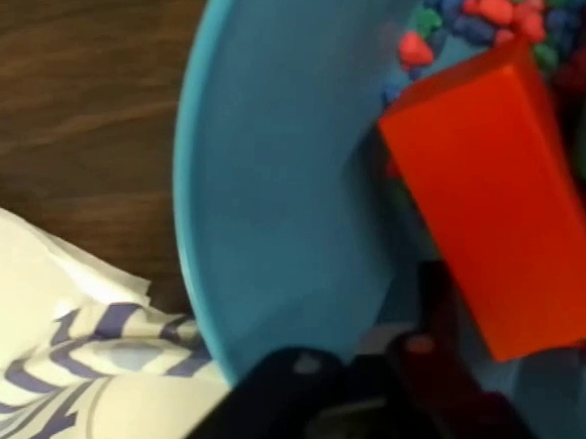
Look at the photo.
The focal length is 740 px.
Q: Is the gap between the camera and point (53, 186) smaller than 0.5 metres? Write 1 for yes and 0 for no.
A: 1
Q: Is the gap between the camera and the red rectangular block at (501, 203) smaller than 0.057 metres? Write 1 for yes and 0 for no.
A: 0
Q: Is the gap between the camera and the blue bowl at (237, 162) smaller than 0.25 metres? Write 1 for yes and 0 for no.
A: 1
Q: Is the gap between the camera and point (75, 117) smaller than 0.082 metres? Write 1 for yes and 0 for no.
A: 0
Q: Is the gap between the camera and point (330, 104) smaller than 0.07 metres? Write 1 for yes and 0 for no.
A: 0
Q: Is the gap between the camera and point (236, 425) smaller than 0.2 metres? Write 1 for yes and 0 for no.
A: 1
